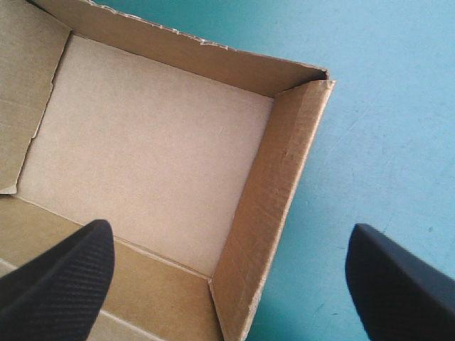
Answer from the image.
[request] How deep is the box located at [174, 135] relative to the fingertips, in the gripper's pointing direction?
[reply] It's 21.7 cm.
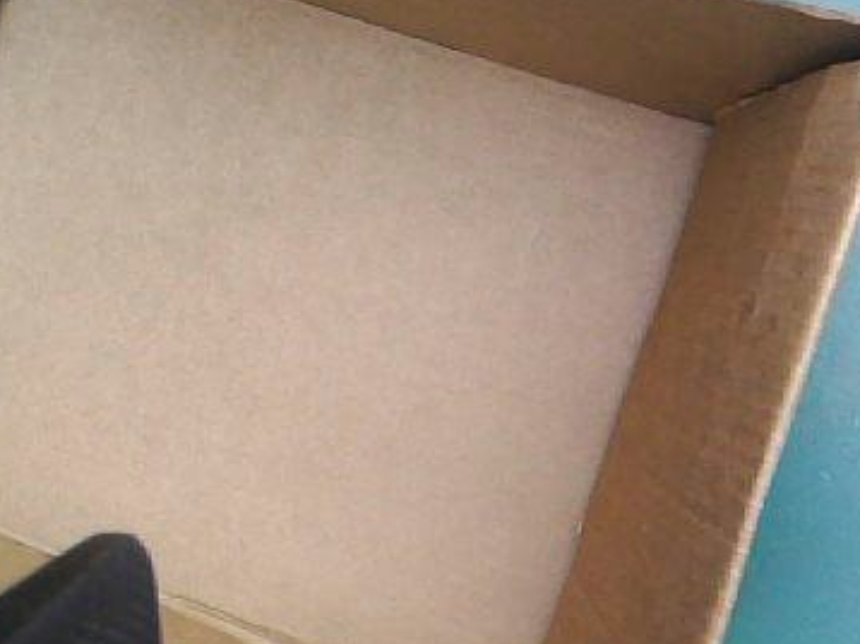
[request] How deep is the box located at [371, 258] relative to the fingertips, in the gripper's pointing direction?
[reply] It's 21.7 cm.
